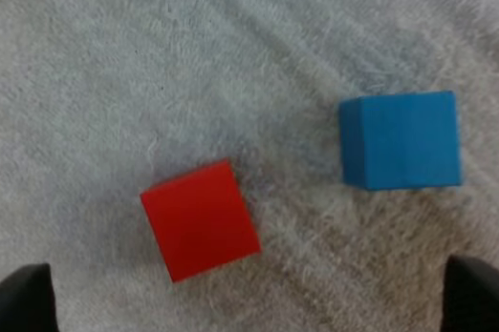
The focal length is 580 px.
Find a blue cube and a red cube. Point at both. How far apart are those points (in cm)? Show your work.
Blue cube: at (399, 140), depth ≈ 22.9 cm
Red cube: at (199, 219), depth ≈ 23.2 cm
Difference in the image plane ≈ 8.5 cm
Depth difference = 23.2 - 22.9 = 0.3 cm
Total distance = √(difference in the image plane² + depth difference²) = √(8.5² + 0.3²) = 8.5 cm
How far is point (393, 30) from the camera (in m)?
0.265
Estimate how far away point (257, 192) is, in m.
0.264
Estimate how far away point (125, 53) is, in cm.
26.3
